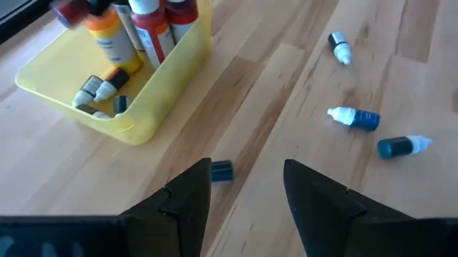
[request] With y measured upward from the image's bottom edge, which of the small bottle seen at 356,118 or the dark cap seen at 118,78 comes first when sorting by y ascending?
[reply] the small bottle
[request] Counting sideways only, which of the dark cap seen at 118,78 or the small bottle seen at 356,118 sits farther from the left side of the frame?
[reply] the small bottle
[request] If this photo were flipped vertically, which side would the small bottle seen at 356,118 be on, left or right?
[reply] right
[request] If the photo is revealed on screen with a downward wipe, which of the small bottle seen at 356,118 or the dark cap seen at 118,78 shows up first?
[reply] the dark cap
